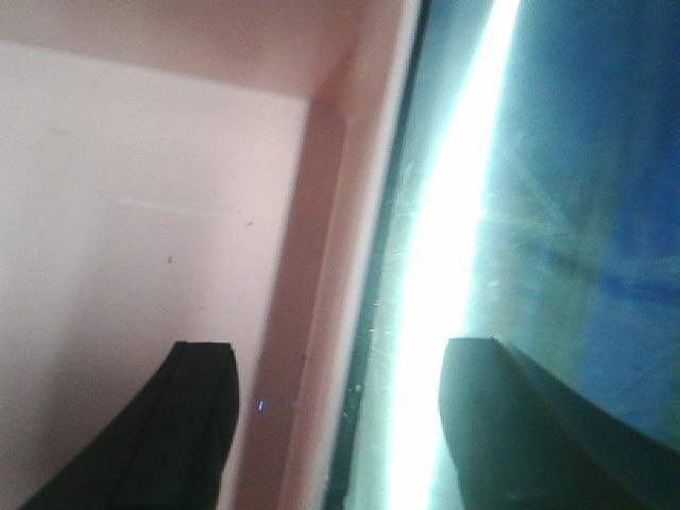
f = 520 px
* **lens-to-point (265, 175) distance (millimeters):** 254
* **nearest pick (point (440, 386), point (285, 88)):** point (440, 386)
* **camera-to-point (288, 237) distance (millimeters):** 252
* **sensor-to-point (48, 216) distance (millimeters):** 244
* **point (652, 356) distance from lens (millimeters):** 254
